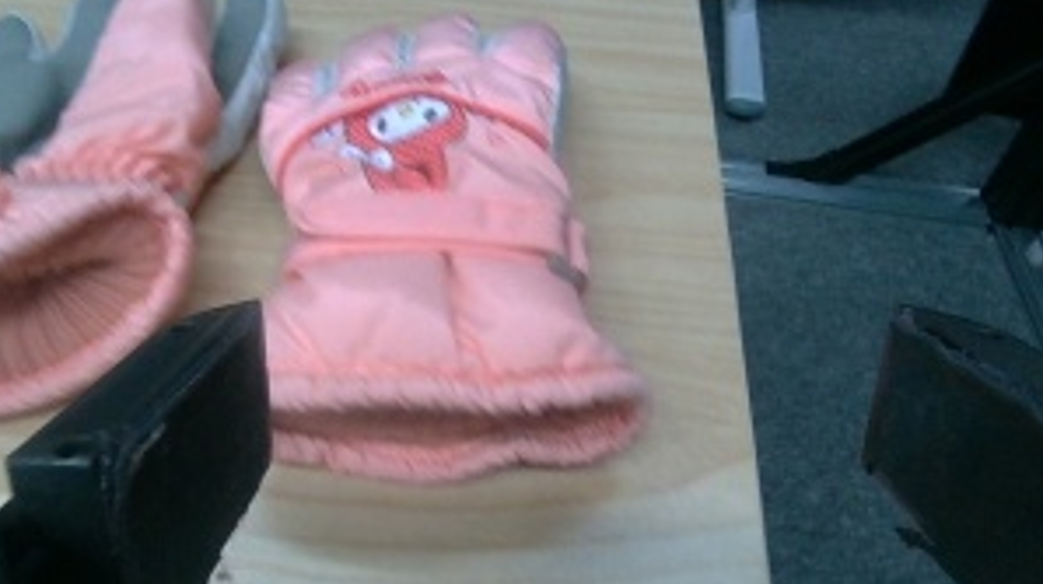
Query: narrower than 170 mm, the pink glove at <449, 375>?
Result: yes
Query: For this image, determine the depth of the pink glove at <449, 375>.
Result: 165 mm
